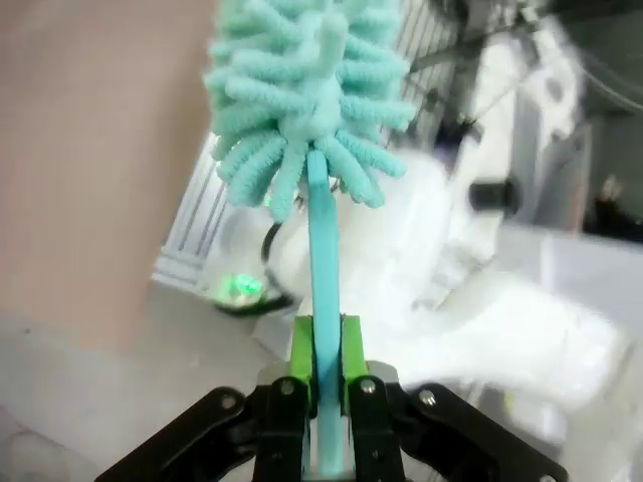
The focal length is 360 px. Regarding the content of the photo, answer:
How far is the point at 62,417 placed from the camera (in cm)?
91.1

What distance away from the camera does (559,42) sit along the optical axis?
104.2 cm

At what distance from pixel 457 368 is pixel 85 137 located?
48.4 centimetres

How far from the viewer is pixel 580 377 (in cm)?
26.6

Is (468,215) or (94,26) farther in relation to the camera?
(468,215)

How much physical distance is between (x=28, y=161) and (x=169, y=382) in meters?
0.969

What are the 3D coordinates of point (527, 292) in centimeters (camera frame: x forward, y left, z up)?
(29.1, -18.5, -4.2)

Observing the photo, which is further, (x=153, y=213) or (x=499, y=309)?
(x=153, y=213)

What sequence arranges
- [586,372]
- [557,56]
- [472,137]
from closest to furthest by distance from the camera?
[586,372]
[472,137]
[557,56]

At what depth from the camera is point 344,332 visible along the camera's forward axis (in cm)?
12.9

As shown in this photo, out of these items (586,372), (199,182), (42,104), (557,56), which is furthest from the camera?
(557,56)

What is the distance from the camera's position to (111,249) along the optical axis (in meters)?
0.408

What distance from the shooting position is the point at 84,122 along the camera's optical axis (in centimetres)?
36.9

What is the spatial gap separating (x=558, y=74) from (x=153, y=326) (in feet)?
5.308

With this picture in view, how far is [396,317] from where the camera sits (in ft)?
0.996

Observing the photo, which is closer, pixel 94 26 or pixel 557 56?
pixel 94 26

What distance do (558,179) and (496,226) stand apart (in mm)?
251

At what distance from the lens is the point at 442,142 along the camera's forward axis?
84.4cm

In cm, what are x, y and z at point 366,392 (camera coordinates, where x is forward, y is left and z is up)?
(10.2, -1.3, -4.3)

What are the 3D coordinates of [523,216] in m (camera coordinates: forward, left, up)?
(0.890, -0.550, 0.082)

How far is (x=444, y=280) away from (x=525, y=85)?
2.128ft

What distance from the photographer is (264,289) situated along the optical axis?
0.599 m

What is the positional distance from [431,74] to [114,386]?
1.321 meters
